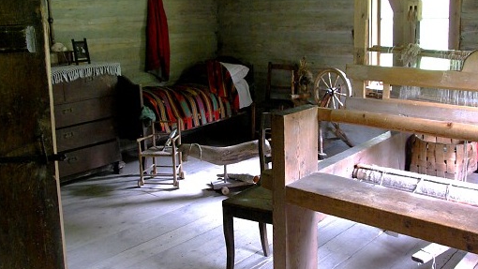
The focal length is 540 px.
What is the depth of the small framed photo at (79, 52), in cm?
502.3
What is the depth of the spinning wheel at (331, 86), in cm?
400.2
